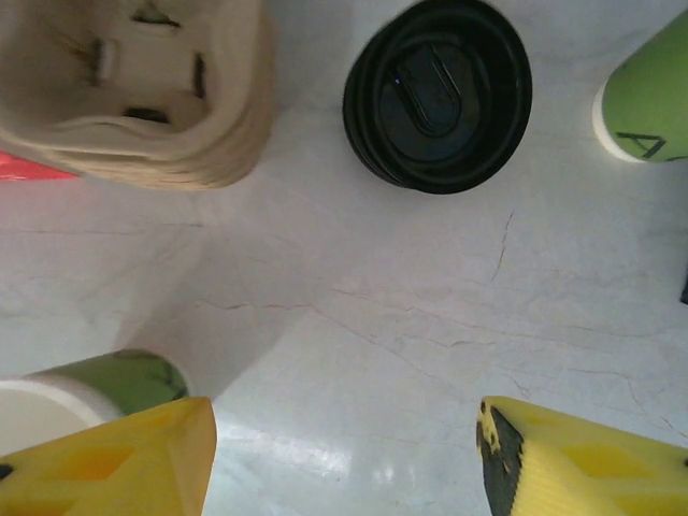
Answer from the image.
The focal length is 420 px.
Is the cardboard cup carrier at [140, 86] found to the left or right of the black round lid at [438, 94] in this wrist-cam image?
Answer: left
Would the gripper's fingertips pass the black round lid at [438, 94] on a forward move of 30 centimetres?
Answer: Yes.
To avoid the cardboard cup carrier at [140, 86], does the gripper need to move down or up in the image?
Answer: down
